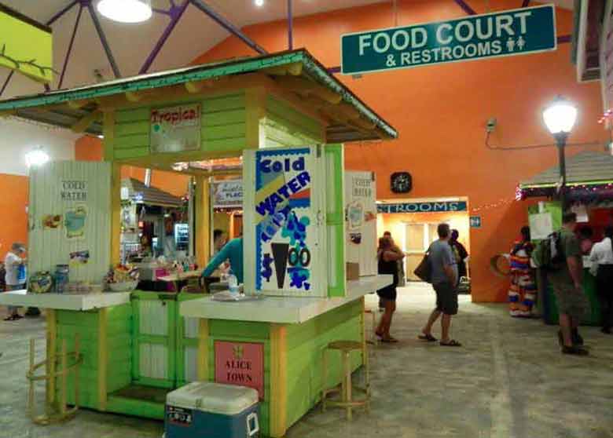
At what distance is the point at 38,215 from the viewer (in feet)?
14.7

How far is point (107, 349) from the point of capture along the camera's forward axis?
14.0 feet

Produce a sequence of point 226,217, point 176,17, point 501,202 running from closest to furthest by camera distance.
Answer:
point 176,17, point 501,202, point 226,217

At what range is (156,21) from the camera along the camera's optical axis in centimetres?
1060

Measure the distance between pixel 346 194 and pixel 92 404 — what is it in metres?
3.12

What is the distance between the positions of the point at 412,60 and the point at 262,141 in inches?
62.2

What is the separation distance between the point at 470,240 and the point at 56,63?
9448 millimetres

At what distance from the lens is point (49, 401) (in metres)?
4.36

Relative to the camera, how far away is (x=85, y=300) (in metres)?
3.98

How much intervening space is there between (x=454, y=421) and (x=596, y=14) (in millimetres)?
3063

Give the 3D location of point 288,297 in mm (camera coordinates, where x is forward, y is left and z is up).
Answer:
(3701, 130, -580)

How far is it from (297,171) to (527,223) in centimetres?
813

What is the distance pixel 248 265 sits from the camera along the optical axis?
3871mm

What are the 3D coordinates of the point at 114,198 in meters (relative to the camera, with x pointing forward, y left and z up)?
(4.64, 1.77, 0.19)

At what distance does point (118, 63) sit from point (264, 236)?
9096 mm

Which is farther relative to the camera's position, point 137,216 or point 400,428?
point 137,216

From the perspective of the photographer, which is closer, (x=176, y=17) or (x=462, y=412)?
(x=462, y=412)

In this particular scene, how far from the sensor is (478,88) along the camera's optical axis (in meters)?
10.9

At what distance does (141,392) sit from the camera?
428cm

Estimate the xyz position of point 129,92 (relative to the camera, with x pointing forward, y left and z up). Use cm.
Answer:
(410, 144, 103)

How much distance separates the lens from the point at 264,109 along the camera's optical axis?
408 cm

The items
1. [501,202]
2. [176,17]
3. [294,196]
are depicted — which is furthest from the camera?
[501,202]
